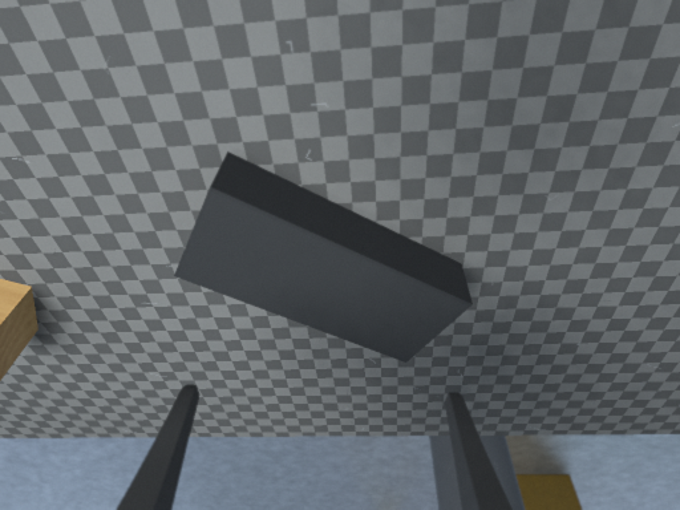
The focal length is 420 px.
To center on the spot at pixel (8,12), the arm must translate left.
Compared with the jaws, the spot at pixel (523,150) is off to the right.
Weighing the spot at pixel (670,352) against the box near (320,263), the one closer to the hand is the box near (320,263).
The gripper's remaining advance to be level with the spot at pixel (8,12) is 69 mm.
